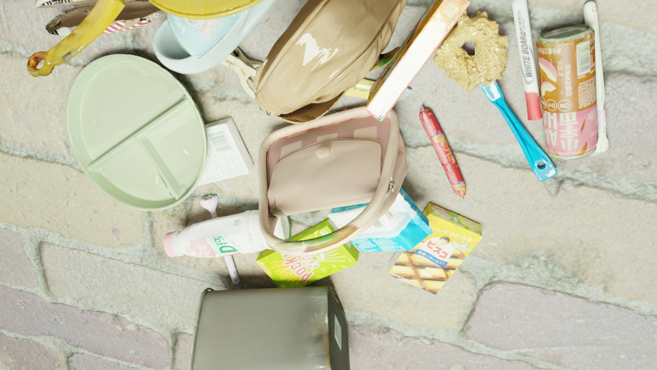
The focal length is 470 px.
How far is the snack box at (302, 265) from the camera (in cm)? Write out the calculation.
Edge pixels: (273, 281), (350, 243)
Physical span across the line of sight ≈ 14.3 cm
Span in pixels = √((350 − 273)² + (281 − 243)²) = 86 px
Depth = focal length × physical span ÷ span in pixels = 470 × 14.3 ÷ 86 = 78.2 cm
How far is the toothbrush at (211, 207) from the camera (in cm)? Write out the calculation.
Edge pixels: (209, 194), (232, 282)
Physical span across the line of sight ≈ 15.7 cm
Span in pixels = √((232 − 209)² + (282 − 194)²) = 91 px
Depth = focal length × physical span ÷ span in pixels = 470 × 15.7 ÷ 91 = 81.1 cm
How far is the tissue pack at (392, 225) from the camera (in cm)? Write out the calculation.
Edge pixels: (334, 227), (415, 202)
Physical span across the line of sight ≈ 12.0 cm
Span in pixels = √((415 − 334)² + (227 − 202)²) = 85 px
Depth = focal length × physical span ÷ span in pixels = 470 × 12.0 ÷ 85 = 66.4 cm
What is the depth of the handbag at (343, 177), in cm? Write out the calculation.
Edge pixels: (258, 171), (407, 171)
Physical span across the line of sight ≈ 18.1 cm
Span in pixels = 407 − 258 = 149 px
Depth = focal length × physical span ÷ span in pixels = 470 × 18.1 ÷ 149 = 57.1 cm
